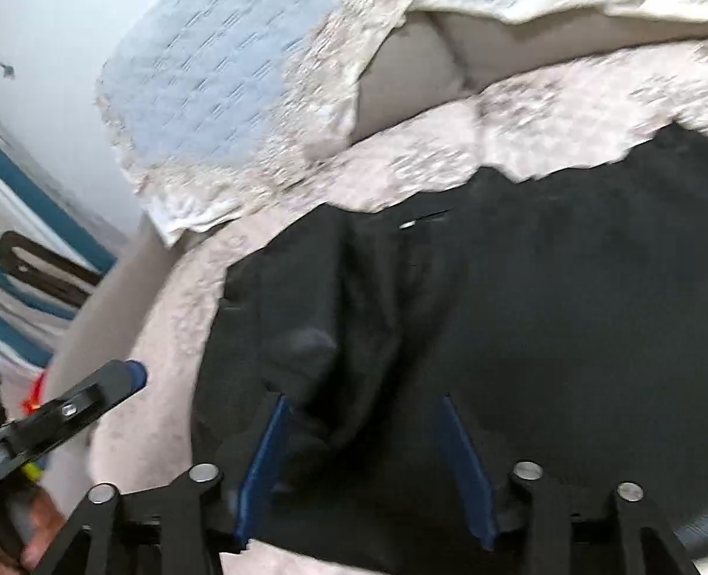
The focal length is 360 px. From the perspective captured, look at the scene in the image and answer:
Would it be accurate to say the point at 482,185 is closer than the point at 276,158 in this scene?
Yes

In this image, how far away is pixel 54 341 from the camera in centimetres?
102.7

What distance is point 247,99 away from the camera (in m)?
0.52

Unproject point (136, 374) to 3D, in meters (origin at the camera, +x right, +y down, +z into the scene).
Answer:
(-0.123, 0.047, 0.173)

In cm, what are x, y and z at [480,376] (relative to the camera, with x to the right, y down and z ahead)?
(6.0, 4.2, 16.0)

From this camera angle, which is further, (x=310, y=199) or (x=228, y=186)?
(x=228, y=186)

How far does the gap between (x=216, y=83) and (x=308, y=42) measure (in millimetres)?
186

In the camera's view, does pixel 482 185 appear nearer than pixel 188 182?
Yes

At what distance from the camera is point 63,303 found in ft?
3.30

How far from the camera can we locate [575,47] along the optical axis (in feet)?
1.09

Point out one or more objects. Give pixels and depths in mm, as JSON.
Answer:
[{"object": "black garment", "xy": [601, 327], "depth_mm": 139}]

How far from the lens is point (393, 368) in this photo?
19.4 centimetres

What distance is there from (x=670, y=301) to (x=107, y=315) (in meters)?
0.85

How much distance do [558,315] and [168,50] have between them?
730 mm

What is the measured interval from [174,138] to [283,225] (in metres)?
0.35

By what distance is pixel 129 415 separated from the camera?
44.1cm

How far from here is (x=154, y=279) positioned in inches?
29.37

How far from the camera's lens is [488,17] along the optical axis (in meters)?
0.36
